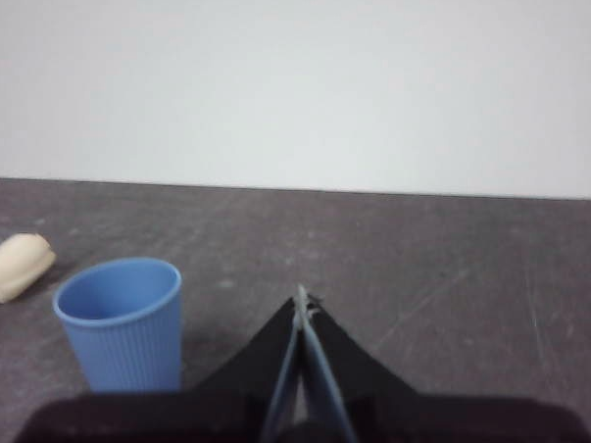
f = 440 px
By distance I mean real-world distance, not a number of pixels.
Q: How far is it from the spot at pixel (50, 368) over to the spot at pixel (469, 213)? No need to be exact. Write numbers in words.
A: five hundred eighty millimetres
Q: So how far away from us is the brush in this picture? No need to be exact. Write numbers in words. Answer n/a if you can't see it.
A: n/a
